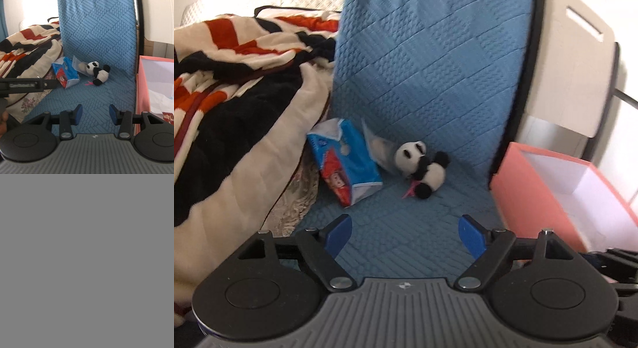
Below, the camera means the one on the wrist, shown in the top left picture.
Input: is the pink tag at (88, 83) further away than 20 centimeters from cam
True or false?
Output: true
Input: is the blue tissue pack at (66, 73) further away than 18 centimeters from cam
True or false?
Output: true
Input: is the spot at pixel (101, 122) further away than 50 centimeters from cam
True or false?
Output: false
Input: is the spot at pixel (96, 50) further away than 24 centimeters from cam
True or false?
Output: true
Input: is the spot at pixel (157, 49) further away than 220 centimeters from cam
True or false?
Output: false
